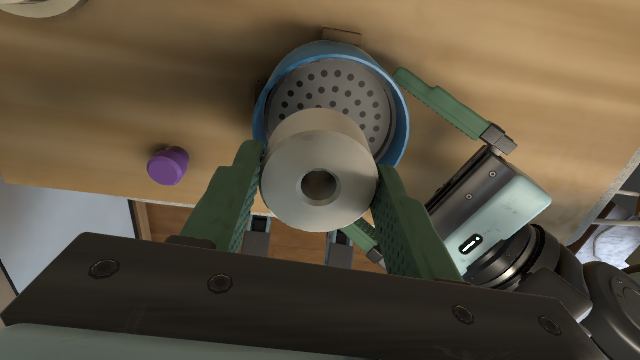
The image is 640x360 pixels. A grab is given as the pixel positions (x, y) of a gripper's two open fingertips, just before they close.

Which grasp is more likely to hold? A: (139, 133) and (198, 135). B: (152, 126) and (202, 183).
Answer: B

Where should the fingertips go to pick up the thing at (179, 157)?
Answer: [[151, 141], [198, 175]]

